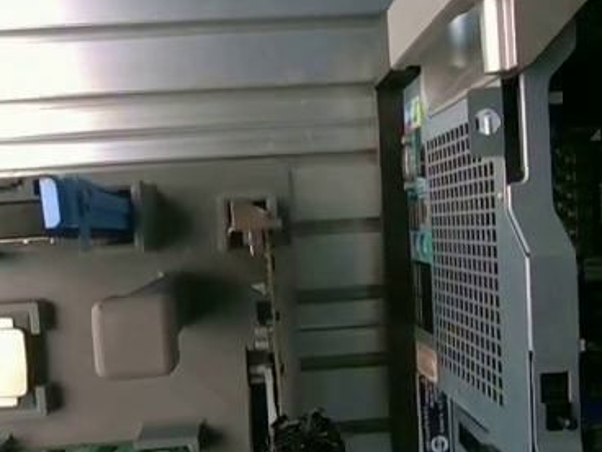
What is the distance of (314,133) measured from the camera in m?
0.38

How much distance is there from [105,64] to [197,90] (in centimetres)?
5.5

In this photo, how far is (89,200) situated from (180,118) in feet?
0.46

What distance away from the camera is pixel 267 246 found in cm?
29.1

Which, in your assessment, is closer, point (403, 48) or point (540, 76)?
point (540, 76)

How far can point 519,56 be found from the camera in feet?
0.71

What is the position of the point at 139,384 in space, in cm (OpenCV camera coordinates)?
(-9.3, 9.1, 36.3)

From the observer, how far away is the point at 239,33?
37.4 centimetres

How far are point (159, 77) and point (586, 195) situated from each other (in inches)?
9.87

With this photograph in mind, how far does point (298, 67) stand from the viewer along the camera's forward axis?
37.6 cm

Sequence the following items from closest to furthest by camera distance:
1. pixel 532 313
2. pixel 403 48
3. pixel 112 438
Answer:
pixel 532 313 → pixel 403 48 → pixel 112 438

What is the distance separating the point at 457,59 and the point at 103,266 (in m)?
0.22

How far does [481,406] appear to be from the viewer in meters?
0.26

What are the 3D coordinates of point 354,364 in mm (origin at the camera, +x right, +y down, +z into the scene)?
(31, 81, 377)

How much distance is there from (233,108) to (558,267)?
0.22m

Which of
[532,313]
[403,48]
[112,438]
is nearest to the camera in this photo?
[532,313]

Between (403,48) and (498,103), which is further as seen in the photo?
(403,48)

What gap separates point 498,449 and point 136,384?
8.13 inches

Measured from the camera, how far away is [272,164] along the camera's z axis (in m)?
0.37

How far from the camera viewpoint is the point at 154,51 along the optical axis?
37.1cm

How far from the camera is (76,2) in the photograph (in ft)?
1.21

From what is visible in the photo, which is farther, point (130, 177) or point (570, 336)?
point (130, 177)

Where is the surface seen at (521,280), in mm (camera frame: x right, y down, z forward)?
(74, 19, 219)
